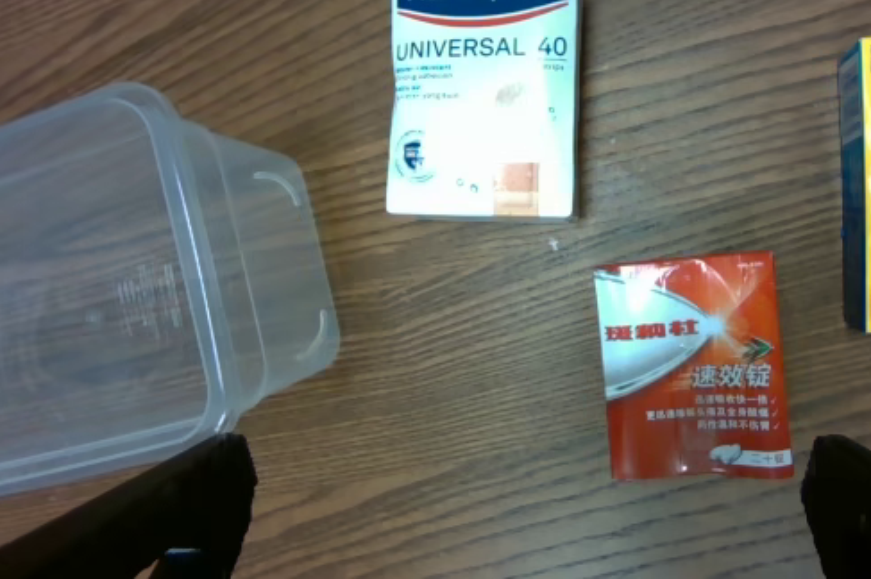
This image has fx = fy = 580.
In the wrist camera image, does the gripper need to move up or down to point straight at the white Hansaplast box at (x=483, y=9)?
up
How much further along its pointing direction must the tool tip go to reach the level of the white Hansaplast box? Report lengths in centimetres. Number only.
18.3
In the left-right direction, how far is the white Hansaplast box from the fingers? Report lengths in centimetres.
left by 1.6
